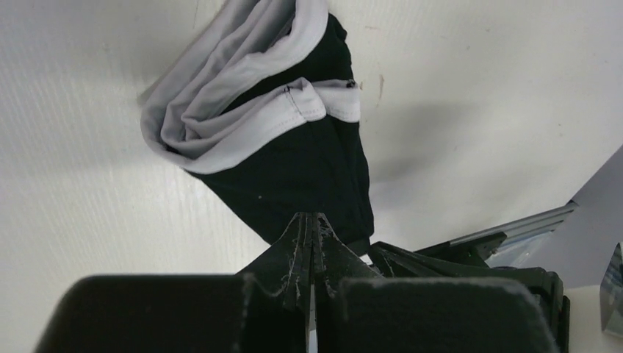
What depth would a depth sensor at the camera report for the point at x=407, y=246?
[A] 8.0 inches [B] 16.0 inches
[B] 16.0 inches
How much distance separates the camera from the point at x=247, y=26?
[A] 12.6 inches [B] 5.9 inches
[B] 5.9 inches
Find the real distance, not the image one, between the point at x=580, y=253 and the point at x=247, y=26.
[A] 46.9 inches [B] 29.7 inches
[B] 29.7 inches
